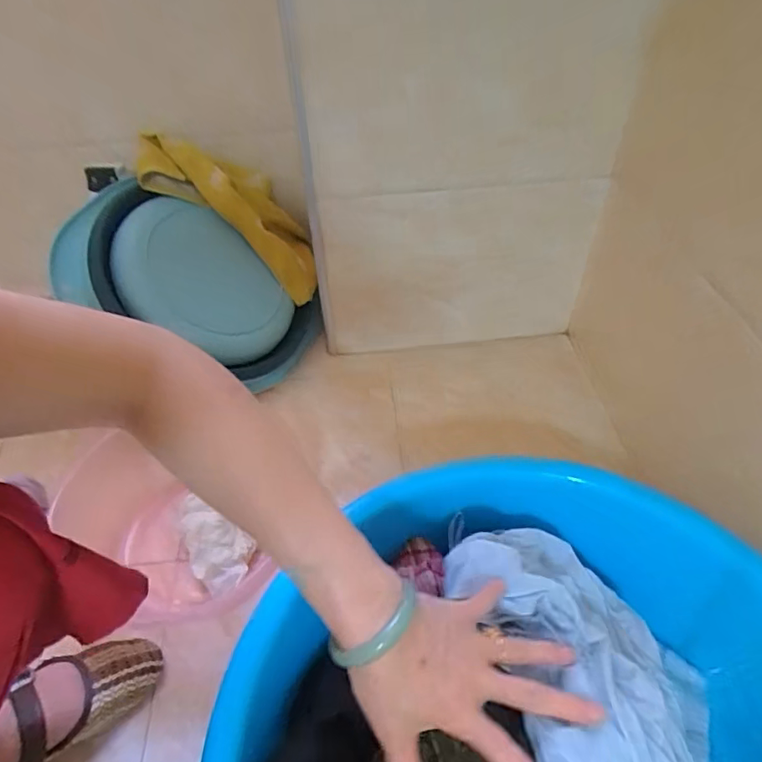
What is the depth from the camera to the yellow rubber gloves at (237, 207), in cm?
82.4
